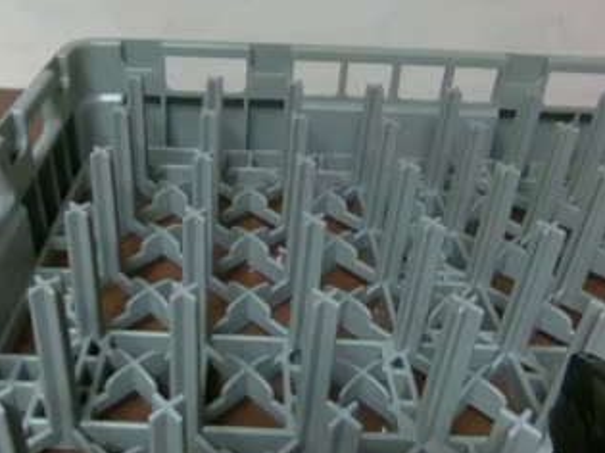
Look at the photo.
more distant of the spot at pixel (x=258, y=350) / the spot at pixel (x=283, y=206)	The spot at pixel (x=283, y=206)
less depth (the spot at pixel (x=383, y=377) vs the spot at pixel (x=331, y=246))	The spot at pixel (x=383, y=377)
the spot at pixel (x=488, y=308) depth value	36.0 cm
